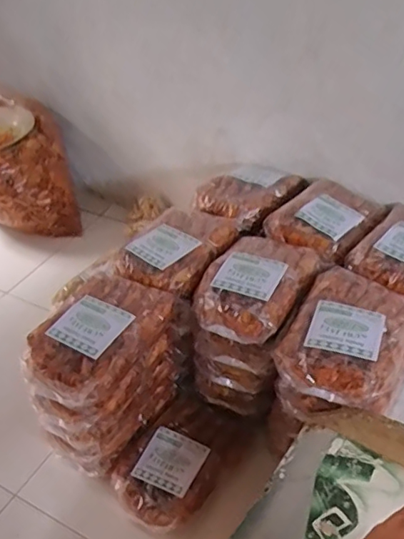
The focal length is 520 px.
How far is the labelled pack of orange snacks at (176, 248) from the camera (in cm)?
93.5
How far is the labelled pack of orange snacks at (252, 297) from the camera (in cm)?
86.0
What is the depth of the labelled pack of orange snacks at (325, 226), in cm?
97.3
